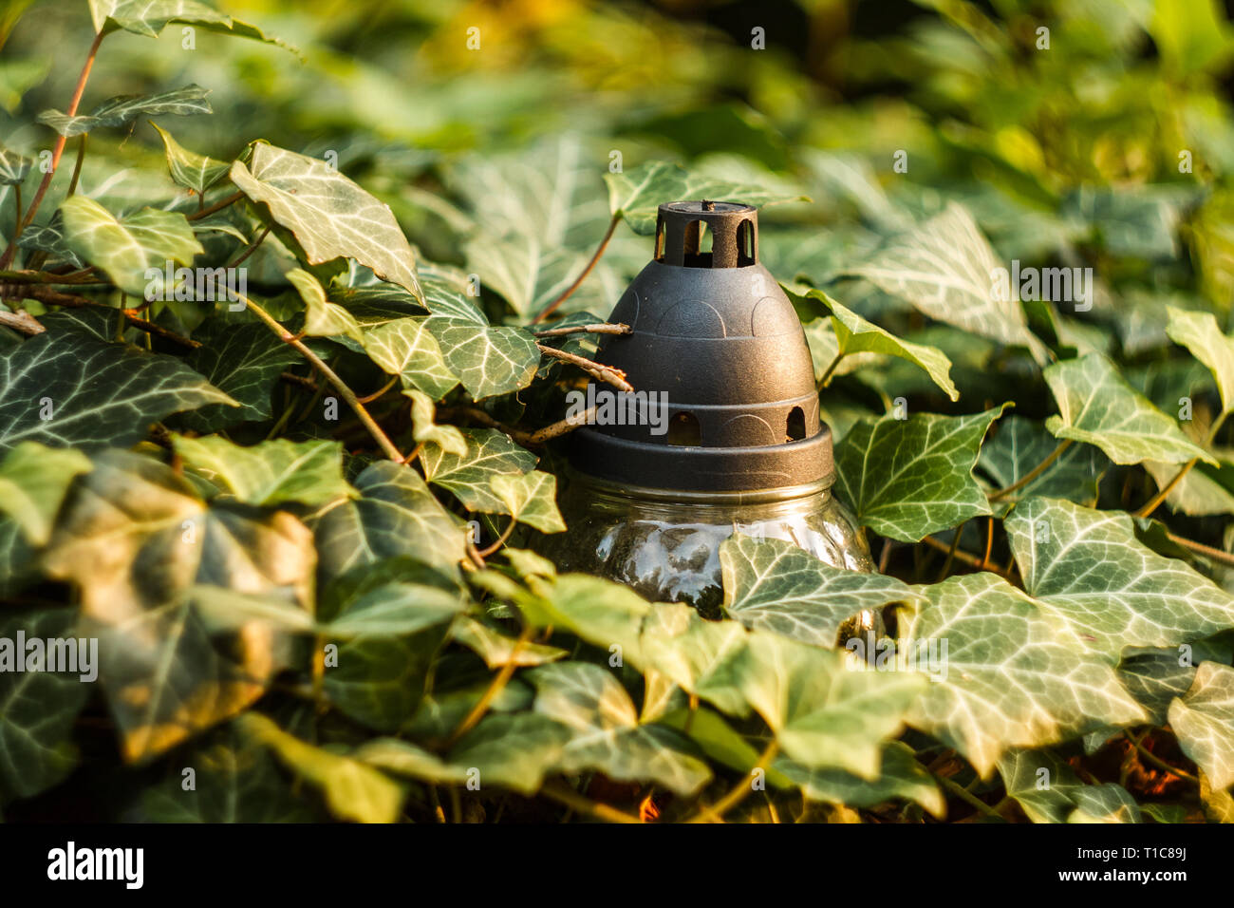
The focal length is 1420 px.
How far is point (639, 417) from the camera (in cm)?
40.8
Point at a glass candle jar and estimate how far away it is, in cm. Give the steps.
Pixel: (692, 534)
Edge pixels: (542, 539), (858, 531)
Apparent size = √((858 − 542)² + (539 − 531)²) = 316 px
Physical size ≈ 9.3 cm
Distance = focal length × physical size / apparent size = 1420 × 9.3 / 316 = 41.8 cm
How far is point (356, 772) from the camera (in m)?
0.316
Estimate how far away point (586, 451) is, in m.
0.424
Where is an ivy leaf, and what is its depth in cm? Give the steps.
Pixel: (156, 587)
Edge pixels: (134, 454), (208, 726)
Apparent size = √((208 − 134)² + (726 − 454)²) = 282 px
Physical size ≈ 6.5 cm
Distance = focal length × physical size / apparent size = 1420 × 6.5 / 282 = 32.7 cm
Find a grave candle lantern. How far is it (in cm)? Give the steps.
Pixel: (703, 424)
Edge pixels: (689, 602), (722, 201)
Apparent size = √((722 − 689)² + (602 − 201)²) = 402 px
Physical size ≈ 11.6 cm
Distance = focal length × physical size / apparent size = 1420 × 11.6 / 402 = 41.0 cm
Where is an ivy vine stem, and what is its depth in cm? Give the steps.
Pixel: (329, 378)
Edge pixels: (245, 296), (402, 463)
Apparent size = √((402 − 245)² + (463 − 296)²) = 229 px
Physical size ≈ 6.5 cm
Distance = focal length × physical size / apparent size = 1420 × 6.5 / 229 = 40.3 cm
